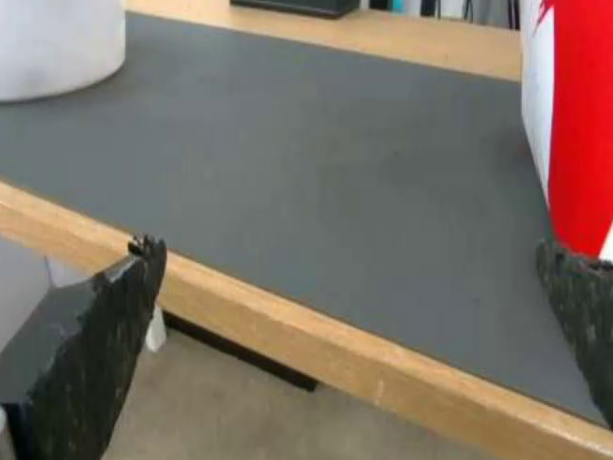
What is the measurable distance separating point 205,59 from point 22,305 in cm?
100.3

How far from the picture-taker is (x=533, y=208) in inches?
13.26

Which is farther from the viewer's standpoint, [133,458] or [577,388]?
[133,458]

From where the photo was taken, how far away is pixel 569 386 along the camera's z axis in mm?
227

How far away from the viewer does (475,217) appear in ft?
1.077

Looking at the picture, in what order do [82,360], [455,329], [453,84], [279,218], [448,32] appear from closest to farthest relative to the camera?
[82,360] < [455,329] < [279,218] < [453,84] < [448,32]

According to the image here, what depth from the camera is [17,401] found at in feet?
0.247

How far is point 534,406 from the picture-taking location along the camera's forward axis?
8.88 inches

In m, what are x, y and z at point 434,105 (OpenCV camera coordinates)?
(0.136, -0.098, 0.480)

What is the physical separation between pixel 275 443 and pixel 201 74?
2.760ft

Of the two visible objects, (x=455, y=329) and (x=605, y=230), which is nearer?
(x=605, y=230)

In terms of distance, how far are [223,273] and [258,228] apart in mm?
42

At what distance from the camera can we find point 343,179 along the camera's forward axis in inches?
14.39

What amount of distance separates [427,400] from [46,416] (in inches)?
8.07

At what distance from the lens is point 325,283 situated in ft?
0.916

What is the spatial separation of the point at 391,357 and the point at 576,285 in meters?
0.145

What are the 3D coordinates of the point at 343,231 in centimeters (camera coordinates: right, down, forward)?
(2.6, 0.1, 31.6)

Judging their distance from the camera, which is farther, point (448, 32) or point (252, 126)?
point (448, 32)

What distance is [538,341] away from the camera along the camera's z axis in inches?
9.74

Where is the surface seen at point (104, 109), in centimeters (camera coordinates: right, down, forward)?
(-20.0, -8.8, 45.6)

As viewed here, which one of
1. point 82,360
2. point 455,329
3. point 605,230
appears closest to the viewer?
point 82,360

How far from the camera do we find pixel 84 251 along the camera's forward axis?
0.314 metres

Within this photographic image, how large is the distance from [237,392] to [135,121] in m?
0.946
